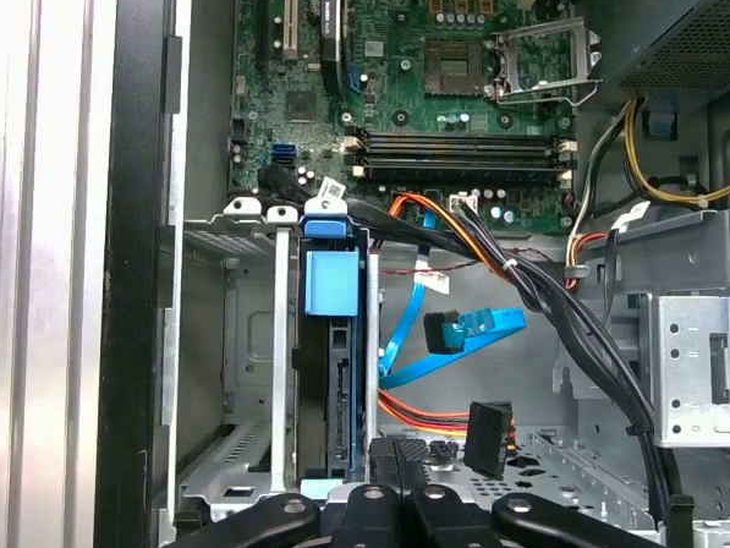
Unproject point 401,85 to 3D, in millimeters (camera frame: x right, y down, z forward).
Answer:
(26, -136, 348)

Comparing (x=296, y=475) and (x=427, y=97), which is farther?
(x=427, y=97)

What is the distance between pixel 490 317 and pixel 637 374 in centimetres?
17.9

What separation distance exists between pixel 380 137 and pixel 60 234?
246mm

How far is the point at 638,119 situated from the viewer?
0.360 m

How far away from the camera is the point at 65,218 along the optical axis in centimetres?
35.7

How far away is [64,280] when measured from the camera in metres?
0.354

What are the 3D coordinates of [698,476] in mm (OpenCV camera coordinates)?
(149, 91, 215)

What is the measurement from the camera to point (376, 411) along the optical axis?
20.7 cm

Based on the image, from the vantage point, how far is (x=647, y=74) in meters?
0.303

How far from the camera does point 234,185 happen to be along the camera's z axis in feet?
1.084

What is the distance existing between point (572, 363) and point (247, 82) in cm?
28.9

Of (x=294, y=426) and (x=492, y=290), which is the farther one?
(x=492, y=290)

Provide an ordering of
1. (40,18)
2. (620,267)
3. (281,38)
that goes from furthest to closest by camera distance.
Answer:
(40,18)
(281,38)
(620,267)

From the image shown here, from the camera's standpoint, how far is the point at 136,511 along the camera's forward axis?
0.175 meters

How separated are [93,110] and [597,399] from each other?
41.4cm

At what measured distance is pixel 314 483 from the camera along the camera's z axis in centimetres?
18.9

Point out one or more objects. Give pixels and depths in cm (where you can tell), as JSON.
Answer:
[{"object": "cage", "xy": [240, 344], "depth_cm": 34.7}, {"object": "disk", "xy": [333, 367], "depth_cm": 20.1}, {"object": "blue data cable", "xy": [465, 330]}]
